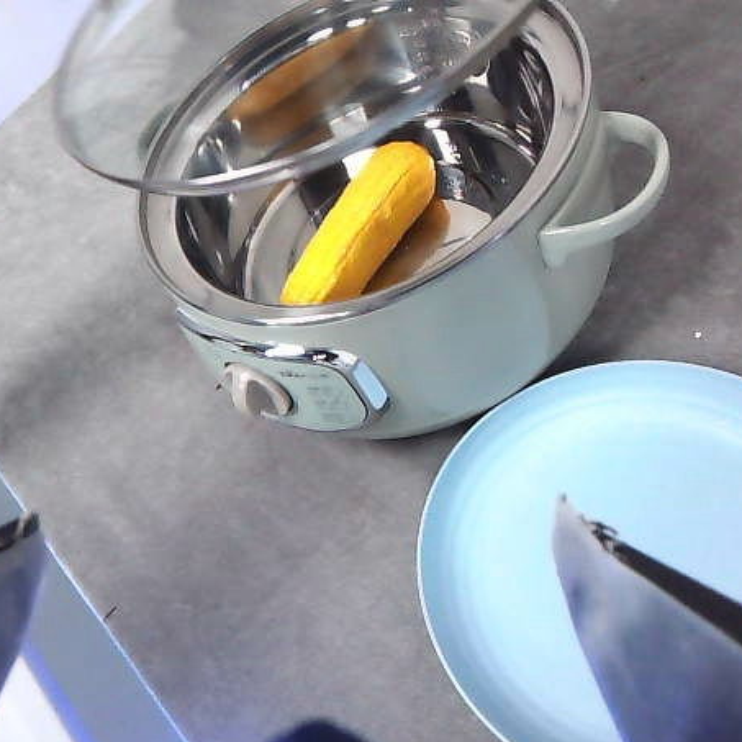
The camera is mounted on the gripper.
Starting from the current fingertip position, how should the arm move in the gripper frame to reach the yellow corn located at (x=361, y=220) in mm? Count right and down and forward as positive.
+31, -13, +299

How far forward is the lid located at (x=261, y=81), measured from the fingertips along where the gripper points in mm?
362

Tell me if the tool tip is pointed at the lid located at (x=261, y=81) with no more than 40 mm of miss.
no

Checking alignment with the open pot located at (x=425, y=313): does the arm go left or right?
right

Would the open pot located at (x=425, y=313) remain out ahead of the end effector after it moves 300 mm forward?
no

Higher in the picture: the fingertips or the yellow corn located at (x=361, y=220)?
the yellow corn located at (x=361, y=220)

